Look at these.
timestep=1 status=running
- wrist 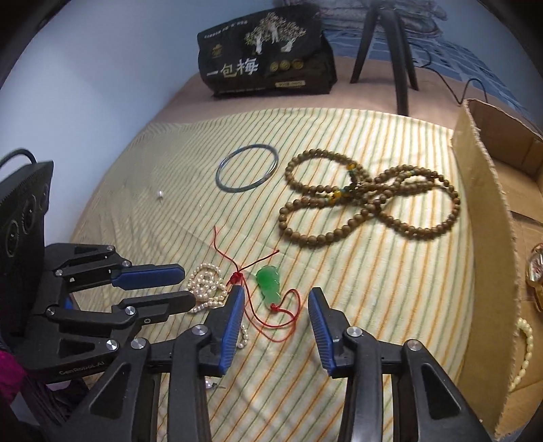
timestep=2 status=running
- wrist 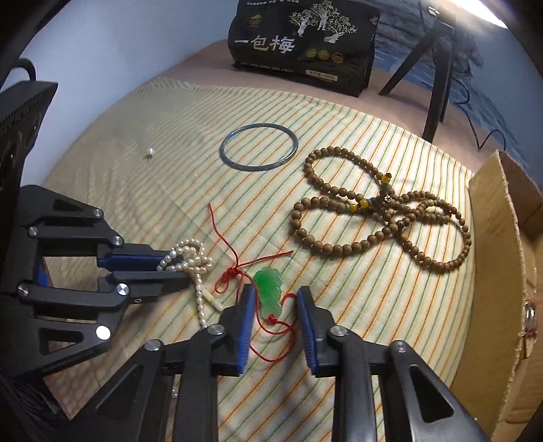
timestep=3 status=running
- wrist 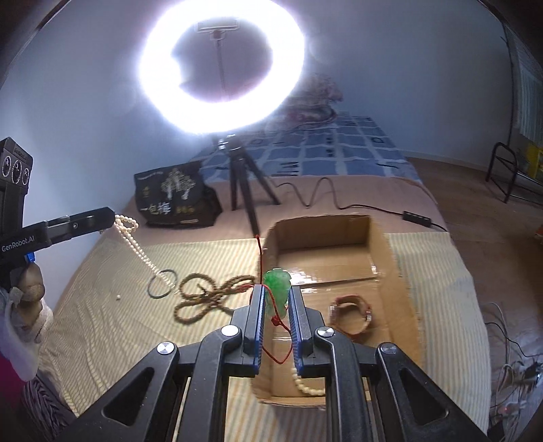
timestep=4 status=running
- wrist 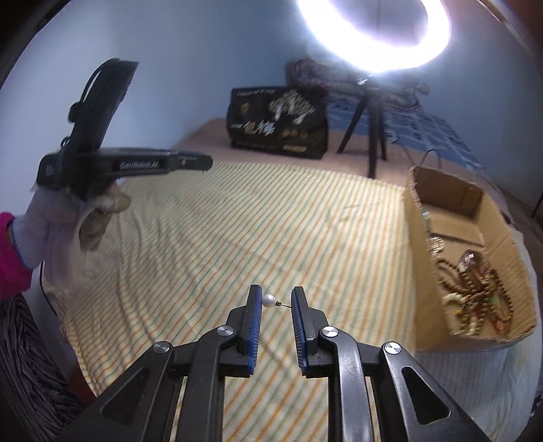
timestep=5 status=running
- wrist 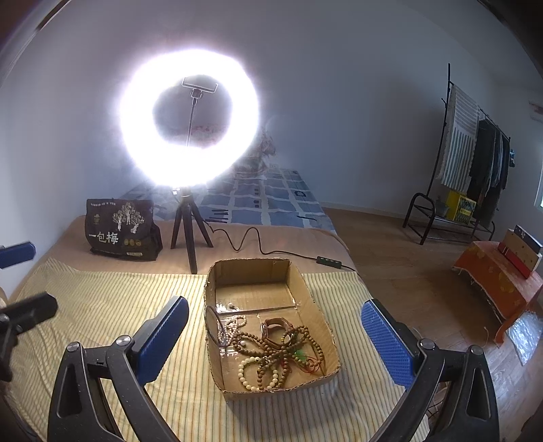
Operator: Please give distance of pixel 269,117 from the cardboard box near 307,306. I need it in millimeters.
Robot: 1551 mm.
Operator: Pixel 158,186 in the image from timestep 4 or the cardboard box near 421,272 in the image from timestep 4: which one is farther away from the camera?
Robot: Pixel 158,186 in the image from timestep 4.
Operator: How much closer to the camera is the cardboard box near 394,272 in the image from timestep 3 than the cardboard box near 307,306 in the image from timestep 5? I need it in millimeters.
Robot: 124 mm.
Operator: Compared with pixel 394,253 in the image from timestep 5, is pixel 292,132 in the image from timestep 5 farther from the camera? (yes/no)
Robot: Yes.
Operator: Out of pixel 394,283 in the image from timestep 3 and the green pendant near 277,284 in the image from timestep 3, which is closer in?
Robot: The green pendant near 277,284 in the image from timestep 3.
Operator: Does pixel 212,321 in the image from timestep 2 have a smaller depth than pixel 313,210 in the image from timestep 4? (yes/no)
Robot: Yes.
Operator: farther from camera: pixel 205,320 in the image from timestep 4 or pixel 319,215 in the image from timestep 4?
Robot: Pixel 319,215 in the image from timestep 4.
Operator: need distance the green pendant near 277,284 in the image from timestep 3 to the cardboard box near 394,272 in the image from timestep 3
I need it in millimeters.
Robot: 186 mm.
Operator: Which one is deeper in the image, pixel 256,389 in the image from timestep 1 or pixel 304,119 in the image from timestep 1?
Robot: Pixel 304,119 in the image from timestep 1.
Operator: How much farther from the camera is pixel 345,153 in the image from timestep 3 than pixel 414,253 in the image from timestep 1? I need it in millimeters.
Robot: 595 mm.
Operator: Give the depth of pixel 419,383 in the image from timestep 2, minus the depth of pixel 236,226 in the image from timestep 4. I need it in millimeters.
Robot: -236 mm.
